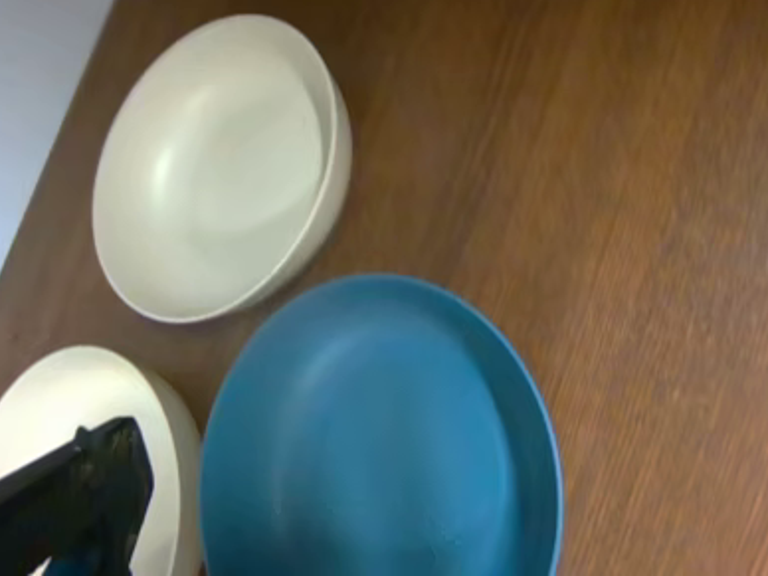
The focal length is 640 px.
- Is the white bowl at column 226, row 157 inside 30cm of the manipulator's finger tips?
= nope
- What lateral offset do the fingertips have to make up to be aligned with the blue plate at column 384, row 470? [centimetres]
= 3.9 left
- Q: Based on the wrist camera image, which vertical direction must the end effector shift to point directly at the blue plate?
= down
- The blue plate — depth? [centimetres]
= 34.7
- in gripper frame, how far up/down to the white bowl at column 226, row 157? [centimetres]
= 8.2 down
